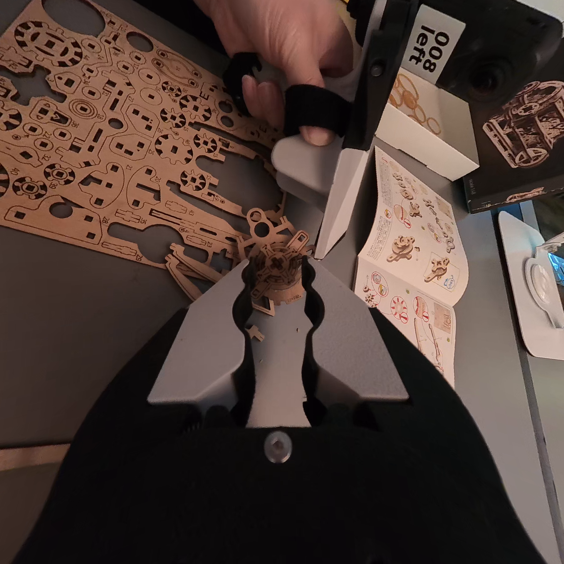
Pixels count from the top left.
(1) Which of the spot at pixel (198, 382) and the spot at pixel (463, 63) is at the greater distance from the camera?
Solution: The spot at pixel (463, 63)
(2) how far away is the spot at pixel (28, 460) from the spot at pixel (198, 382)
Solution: Roughly 10.4 centimetres
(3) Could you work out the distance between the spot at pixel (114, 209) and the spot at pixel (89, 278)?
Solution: Roughly 4.3 centimetres
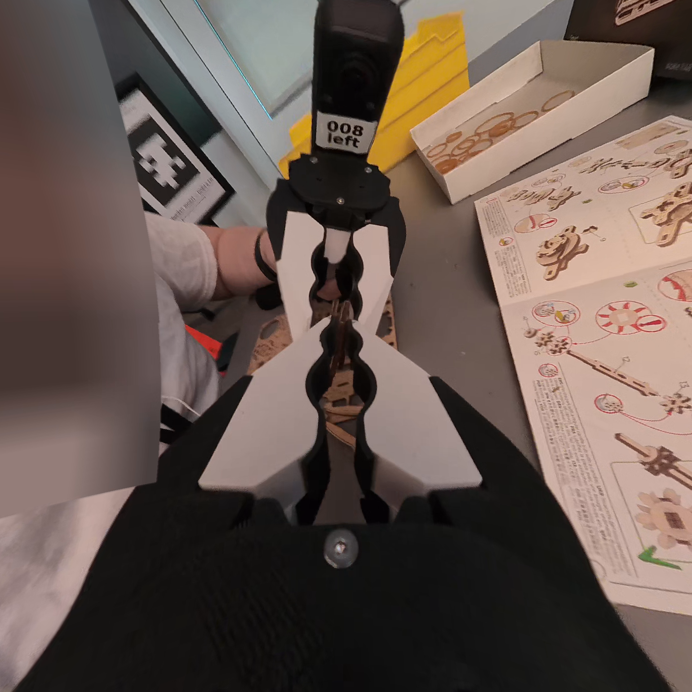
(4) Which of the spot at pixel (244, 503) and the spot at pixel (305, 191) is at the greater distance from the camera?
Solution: The spot at pixel (305, 191)
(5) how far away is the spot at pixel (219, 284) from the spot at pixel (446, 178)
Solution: Roughly 32.9 centimetres
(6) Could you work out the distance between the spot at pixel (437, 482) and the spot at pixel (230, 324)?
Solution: Roughly 232.5 centimetres
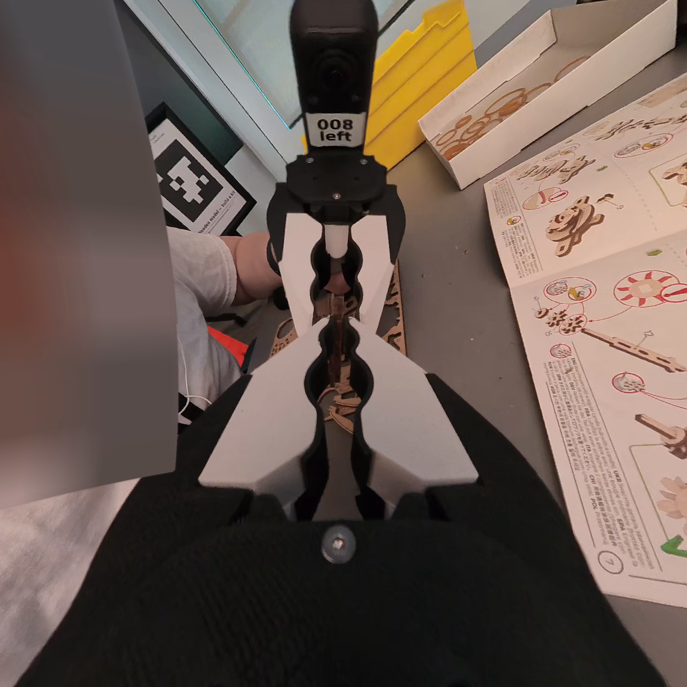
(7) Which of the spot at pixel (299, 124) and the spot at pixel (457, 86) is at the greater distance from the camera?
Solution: The spot at pixel (299, 124)
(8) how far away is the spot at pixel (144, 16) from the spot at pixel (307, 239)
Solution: Roughly 272.6 centimetres
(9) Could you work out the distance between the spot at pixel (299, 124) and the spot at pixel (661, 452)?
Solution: Roughly 304.4 centimetres
